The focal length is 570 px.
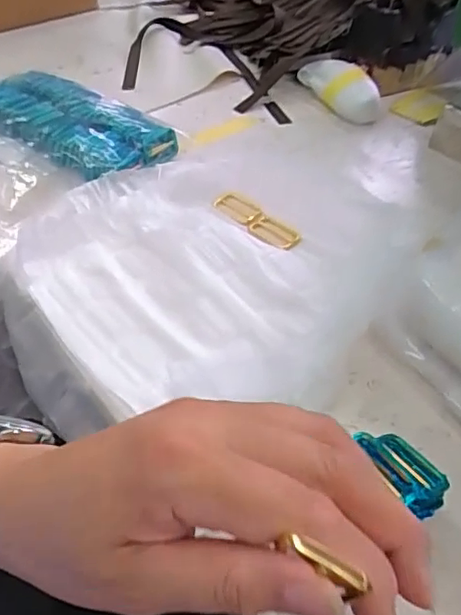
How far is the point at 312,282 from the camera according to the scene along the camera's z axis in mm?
482

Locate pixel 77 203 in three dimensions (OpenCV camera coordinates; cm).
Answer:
(-13.9, -9.3, 50.3)

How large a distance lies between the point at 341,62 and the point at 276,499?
65.3cm

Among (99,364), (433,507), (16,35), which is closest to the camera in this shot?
(433,507)

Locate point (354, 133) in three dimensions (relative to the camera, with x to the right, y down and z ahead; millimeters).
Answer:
(136, -194, 670)

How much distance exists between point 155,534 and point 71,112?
527 millimetres

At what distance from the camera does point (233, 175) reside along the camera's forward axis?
0.570 m

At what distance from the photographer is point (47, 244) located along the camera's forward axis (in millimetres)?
470

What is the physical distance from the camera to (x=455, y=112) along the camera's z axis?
623mm

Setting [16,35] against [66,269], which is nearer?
[66,269]

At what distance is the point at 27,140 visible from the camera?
589mm

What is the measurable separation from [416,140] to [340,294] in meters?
0.288

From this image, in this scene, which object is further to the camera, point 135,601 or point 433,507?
point 433,507

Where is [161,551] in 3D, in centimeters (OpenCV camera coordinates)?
(-2.4, 8.4, 19.2)

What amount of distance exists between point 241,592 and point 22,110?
57.2cm

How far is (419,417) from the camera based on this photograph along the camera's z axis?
0.409 metres

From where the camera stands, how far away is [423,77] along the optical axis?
0.743 meters

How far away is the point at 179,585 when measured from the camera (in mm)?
188

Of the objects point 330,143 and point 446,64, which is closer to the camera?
point 330,143

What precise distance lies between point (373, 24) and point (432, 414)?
50.0 centimetres

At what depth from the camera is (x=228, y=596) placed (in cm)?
18.2

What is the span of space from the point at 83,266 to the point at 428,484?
0.303 m

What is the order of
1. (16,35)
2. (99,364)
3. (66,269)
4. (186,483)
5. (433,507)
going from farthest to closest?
(16,35), (66,269), (99,364), (433,507), (186,483)
